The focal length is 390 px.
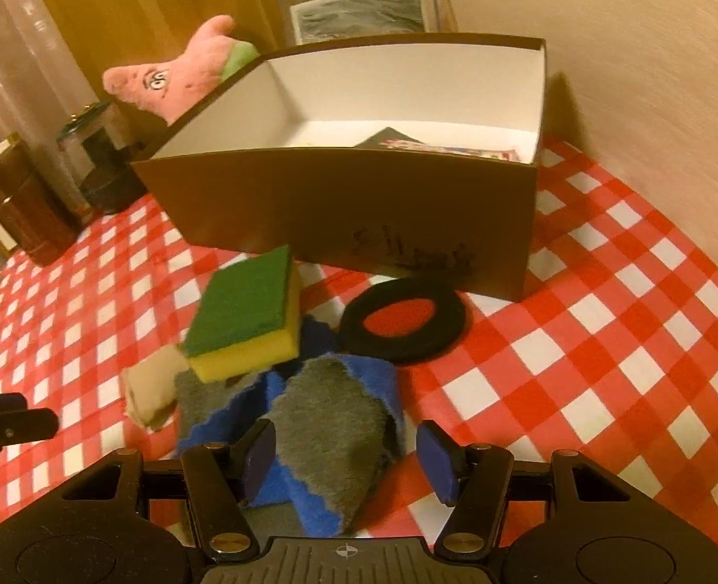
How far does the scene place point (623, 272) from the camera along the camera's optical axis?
262 millimetres

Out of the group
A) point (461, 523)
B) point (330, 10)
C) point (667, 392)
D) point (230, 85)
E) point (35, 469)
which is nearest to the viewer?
point (461, 523)

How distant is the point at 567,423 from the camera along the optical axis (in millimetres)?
208

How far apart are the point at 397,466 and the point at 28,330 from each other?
0.510m

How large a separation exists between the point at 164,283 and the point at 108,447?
0.576ft

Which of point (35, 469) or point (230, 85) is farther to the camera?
point (230, 85)

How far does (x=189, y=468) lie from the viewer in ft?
0.255

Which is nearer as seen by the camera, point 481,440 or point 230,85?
point 481,440

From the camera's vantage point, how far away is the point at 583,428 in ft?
0.664

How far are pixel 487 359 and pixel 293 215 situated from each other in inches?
6.81

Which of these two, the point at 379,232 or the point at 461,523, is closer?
the point at 461,523

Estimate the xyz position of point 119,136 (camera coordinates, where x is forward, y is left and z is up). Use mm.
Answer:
(459, 332, 228)

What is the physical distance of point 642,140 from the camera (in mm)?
280

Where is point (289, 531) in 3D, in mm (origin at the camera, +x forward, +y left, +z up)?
(199, 40, -138)

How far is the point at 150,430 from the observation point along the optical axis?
0.274 meters

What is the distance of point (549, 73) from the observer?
0.353 meters

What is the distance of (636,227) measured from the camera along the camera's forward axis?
11.21 inches

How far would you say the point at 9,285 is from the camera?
0.494 m

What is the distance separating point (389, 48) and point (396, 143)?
4.76 inches

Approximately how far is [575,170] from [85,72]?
683 millimetres

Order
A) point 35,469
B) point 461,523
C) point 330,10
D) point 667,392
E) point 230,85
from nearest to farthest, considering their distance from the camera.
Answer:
1. point 461,523
2. point 667,392
3. point 35,469
4. point 230,85
5. point 330,10

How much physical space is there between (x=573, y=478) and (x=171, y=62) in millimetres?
643

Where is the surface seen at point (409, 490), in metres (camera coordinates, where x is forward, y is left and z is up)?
(0.206, -0.030, -0.112)
